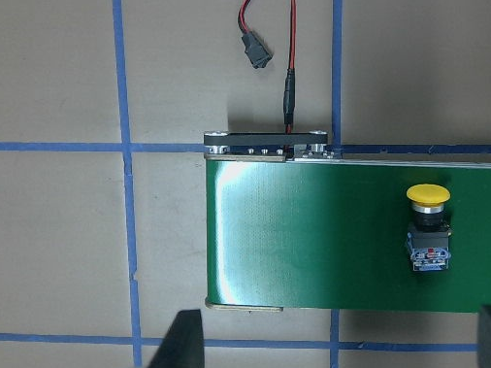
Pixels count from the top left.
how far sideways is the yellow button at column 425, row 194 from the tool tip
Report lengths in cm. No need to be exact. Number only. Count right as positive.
+10
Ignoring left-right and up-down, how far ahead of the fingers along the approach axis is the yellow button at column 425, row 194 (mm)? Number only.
261
